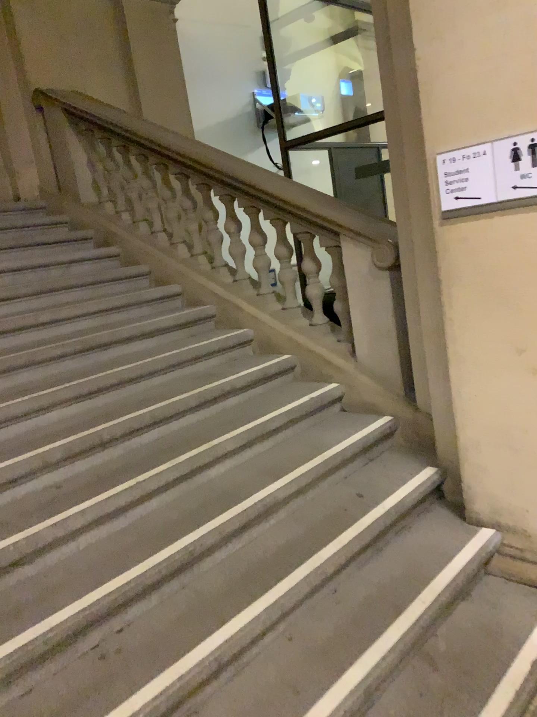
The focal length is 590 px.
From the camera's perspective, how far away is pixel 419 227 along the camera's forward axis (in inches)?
96.9

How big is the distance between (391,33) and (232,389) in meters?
1.81

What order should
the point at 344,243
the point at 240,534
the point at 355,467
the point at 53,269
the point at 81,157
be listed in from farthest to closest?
the point at 81,157
the point at 53,269
the point at 344,243
the point at 355,467
the point at 240,534

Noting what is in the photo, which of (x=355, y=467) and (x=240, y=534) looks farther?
(x=355, y=467)

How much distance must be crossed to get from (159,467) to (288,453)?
2.08ft

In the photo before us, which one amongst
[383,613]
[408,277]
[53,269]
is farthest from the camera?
[53,269]

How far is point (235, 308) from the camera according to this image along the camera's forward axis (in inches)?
149

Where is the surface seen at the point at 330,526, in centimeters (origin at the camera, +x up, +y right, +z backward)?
(-70, 25, -238)

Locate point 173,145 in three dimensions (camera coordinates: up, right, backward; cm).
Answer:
(136, -62, -395)

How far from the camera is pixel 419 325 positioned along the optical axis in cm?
253

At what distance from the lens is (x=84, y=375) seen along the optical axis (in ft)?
9.95

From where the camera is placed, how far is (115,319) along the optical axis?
3584mm

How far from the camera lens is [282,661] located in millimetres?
1866

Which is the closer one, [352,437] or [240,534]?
[240,534]

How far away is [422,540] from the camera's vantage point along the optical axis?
7.97 feet

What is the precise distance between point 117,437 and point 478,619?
162cm

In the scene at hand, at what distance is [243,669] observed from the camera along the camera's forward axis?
1.85 meters

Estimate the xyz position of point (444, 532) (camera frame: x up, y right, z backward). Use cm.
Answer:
(-75, 74, -247)

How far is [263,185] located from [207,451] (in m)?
1.67

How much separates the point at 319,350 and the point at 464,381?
111cm

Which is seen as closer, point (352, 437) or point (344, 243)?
point (352, 437)

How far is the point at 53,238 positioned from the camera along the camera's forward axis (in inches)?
177

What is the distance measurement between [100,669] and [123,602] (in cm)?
25
